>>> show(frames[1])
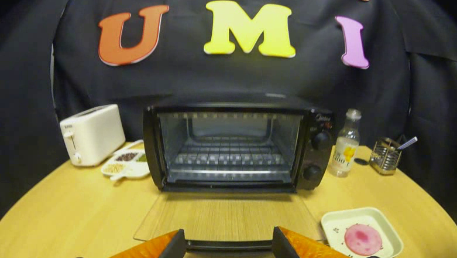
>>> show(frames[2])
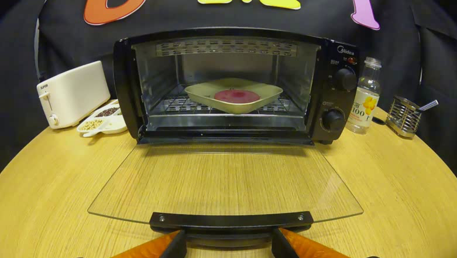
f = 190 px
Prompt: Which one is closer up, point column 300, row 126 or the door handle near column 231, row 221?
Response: The door handle near column 231, row 221.

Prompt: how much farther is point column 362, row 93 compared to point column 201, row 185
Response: 0.082 meters.

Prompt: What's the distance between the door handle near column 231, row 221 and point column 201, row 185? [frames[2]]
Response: 0.087 meters.

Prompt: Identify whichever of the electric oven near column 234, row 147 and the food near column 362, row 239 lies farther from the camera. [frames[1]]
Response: The electric oven.

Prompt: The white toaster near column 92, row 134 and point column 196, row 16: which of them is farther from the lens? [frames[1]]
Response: Point column 196, row 16.

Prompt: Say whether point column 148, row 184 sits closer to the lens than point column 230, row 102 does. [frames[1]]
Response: No.

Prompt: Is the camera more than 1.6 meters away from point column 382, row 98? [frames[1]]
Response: No.

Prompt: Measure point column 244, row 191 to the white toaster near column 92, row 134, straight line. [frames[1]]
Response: 0.439 meters.

